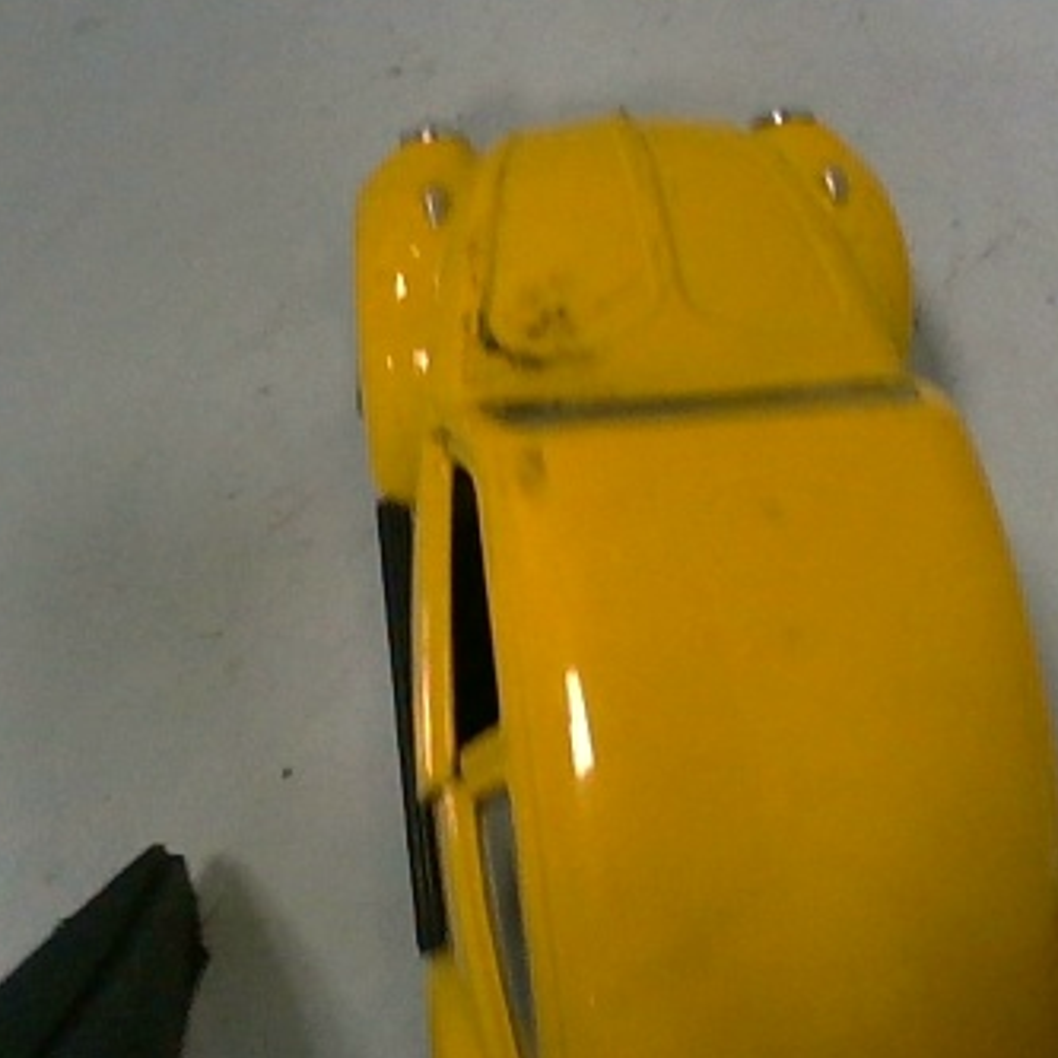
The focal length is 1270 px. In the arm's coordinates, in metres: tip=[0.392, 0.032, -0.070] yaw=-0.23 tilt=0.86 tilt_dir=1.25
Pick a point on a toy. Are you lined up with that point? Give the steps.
Toy: at (716, 754)
Going straight down, the gripper lands at: (608, 861)
Error right in the image ~ 0.000 m
Error up in the image ~ 0.003 m
Image right, in the arm's axes = (cos(yaw), sin(yaw)) = (cos(-0.23), sin(-0.23)) = (0.974, -0.228)
Image up, in the arm's axes = (-sin(yaw), cos(yaw)) = (0.228, 0.974)
Move = error right * image right + error up * image up = 0.000 * (0.974, -0.228) + 0.003 * (0.228, 0.974) = (0.001, 0.003) m
Goal = tip + move = (0.392, 0.032) + (0.001, 0.003) = (0.393, 0.035) m
Length of the move = sqrt(0.001**2 + 0.003**2) = 0.003 m
Lined up (within 0.02 m)? 0.003 < 0.02, so yes
